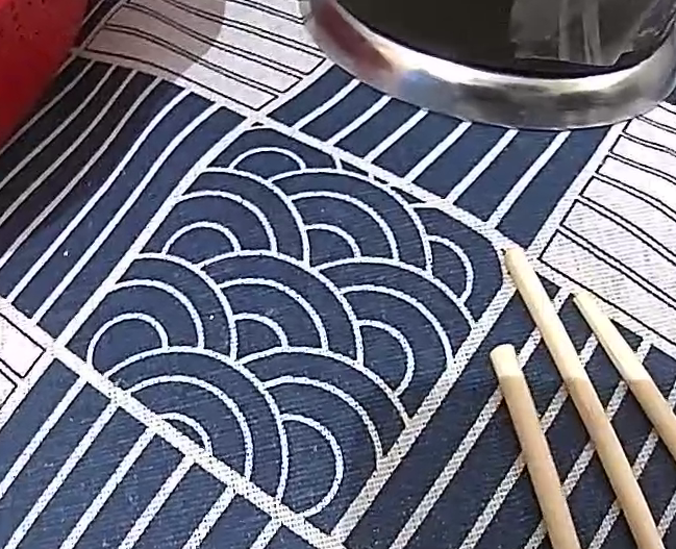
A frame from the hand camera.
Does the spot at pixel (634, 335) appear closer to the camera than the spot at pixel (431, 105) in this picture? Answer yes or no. Yes
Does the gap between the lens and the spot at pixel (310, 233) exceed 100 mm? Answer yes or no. Yes
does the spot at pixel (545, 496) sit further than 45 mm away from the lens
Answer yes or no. Yes
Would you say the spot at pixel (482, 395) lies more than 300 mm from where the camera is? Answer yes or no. No
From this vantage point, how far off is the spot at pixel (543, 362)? Around 125 mm
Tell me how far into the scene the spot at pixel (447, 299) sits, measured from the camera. Around 133 mm
